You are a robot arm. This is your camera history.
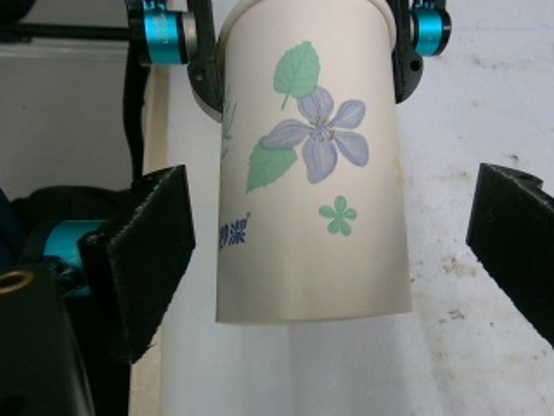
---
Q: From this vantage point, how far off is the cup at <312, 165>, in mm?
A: 79 millimeters
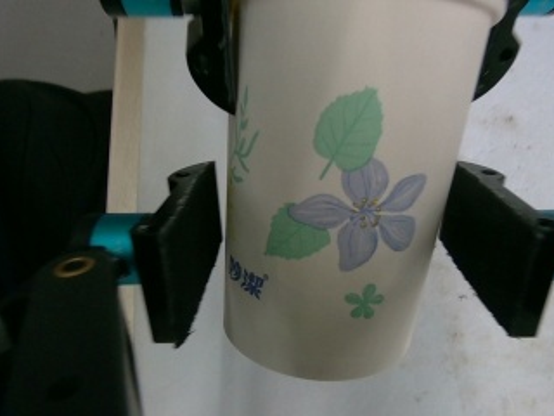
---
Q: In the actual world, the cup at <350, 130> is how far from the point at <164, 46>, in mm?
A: 180 millimeters
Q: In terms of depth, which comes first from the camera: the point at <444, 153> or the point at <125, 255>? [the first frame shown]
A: The point at <125, 255>
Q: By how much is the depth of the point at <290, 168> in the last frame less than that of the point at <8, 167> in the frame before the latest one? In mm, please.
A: 988 millimeters
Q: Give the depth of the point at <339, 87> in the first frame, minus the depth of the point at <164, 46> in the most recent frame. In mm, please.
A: -124 millimeters
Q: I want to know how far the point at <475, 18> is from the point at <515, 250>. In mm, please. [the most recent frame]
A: 43 millimeters
